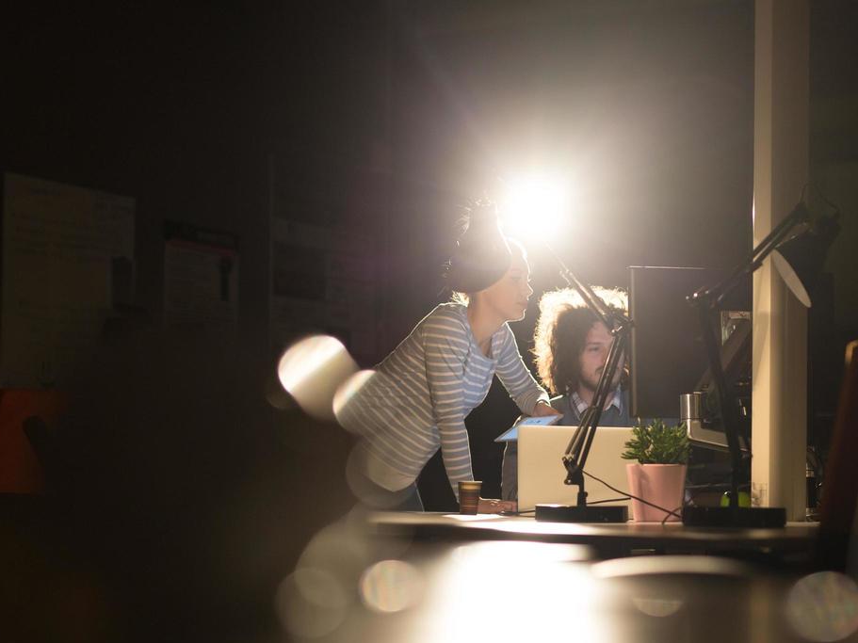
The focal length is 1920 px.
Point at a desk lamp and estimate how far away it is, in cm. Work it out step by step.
Pixel: (800, 279)
Edge pixels: (711, 524), (802, 200)
Apparent size = sqrt((802 - 711)**2 + (524 - 200)**2) = 337 px
Physical size ~ 75.9 cm
Depth = focal length * physical size / apparent size = 1920 * 75.9 / 337 = 432.4 cm
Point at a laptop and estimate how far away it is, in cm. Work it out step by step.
Pixel: (552, 466)
Edge pixels: (517, 469), (628, 462)
Apparent size = sqrt((628 - 517)**2 + (469 - 462)**2) = 111 px
Physical size ~ 28.0 cm
Depth = focal length * physical size / apparent size = 1920 * 28.0 / 111 = 484.3 cm
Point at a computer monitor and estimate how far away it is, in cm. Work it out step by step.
Pixel: (665, 336)
Edge pixels: (657, 416), (672, 265)
Apparent size = sqrt((672 - 657)**2 + (416 - 265)**2) = 152 px
Physical size ~ 39.1 cm
Depth = focal length * physical size / apparent size = 1920 * 39.1 / 152 = 493.9 cm
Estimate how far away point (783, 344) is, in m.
5.065
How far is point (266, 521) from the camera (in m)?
2.953
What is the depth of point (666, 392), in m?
5.014
